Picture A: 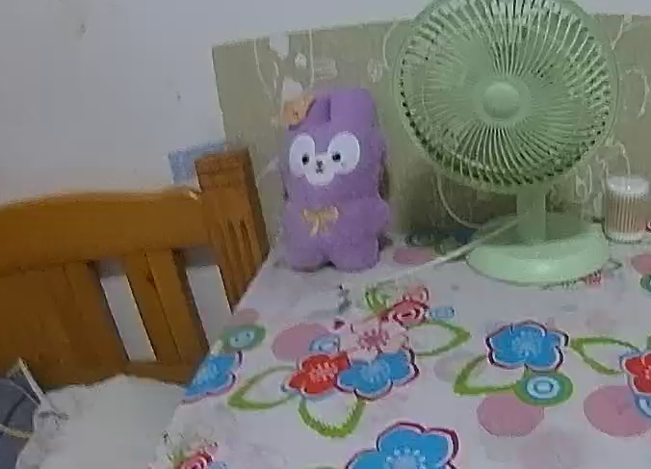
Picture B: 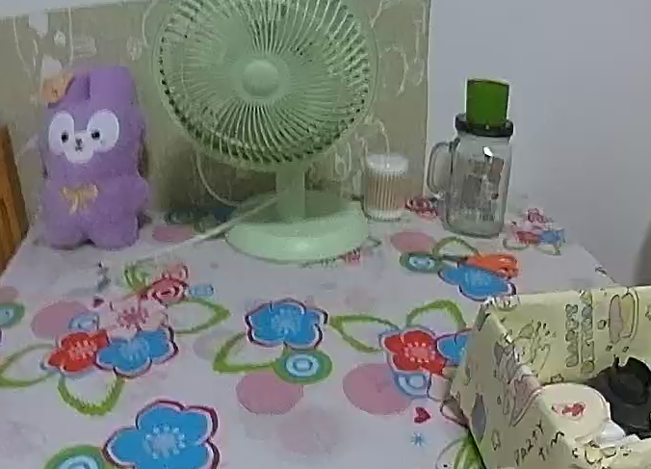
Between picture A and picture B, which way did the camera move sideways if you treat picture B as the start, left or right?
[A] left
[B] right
A
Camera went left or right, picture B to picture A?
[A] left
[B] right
A
